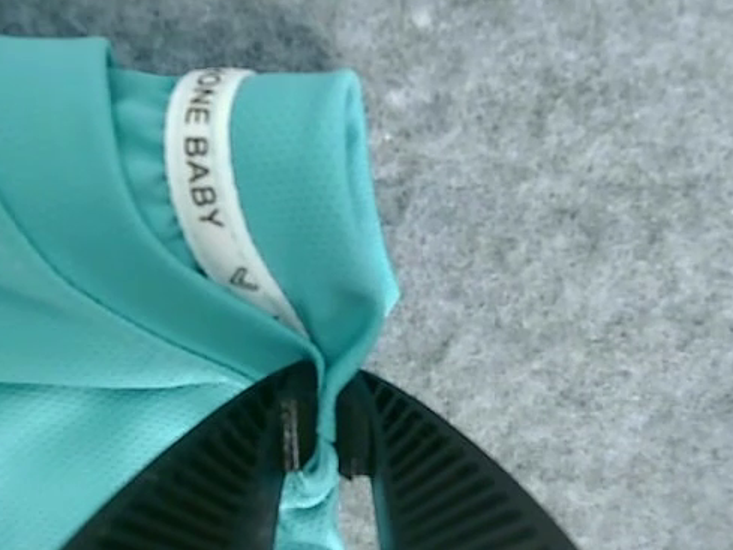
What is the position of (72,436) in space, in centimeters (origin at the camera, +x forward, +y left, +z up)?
(13.5, 5.6, -3.1)

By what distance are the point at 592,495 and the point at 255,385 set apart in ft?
0.269

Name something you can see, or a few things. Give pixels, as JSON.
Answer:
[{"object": "neck label", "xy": [212, 189]}]

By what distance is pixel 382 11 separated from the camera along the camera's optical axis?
121mm

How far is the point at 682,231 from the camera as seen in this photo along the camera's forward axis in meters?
0.132

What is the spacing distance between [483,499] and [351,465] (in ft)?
0.096

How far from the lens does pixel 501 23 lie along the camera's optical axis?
12.1cm

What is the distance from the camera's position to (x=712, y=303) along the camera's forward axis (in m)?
0.136

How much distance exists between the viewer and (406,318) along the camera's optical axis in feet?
0.454

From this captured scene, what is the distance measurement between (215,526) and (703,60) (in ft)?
0.370

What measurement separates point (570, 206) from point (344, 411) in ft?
0.192

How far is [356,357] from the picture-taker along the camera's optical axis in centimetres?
12.4

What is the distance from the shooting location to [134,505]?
0.089 meters

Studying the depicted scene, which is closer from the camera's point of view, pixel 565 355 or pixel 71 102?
pixel 71 102

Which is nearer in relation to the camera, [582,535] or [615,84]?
[615,84]

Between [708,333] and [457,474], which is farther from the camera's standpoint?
[708,333]

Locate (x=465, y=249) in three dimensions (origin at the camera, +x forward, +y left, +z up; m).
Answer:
(0.134, -0.020, 0.005)

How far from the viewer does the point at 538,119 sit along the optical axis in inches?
4.95
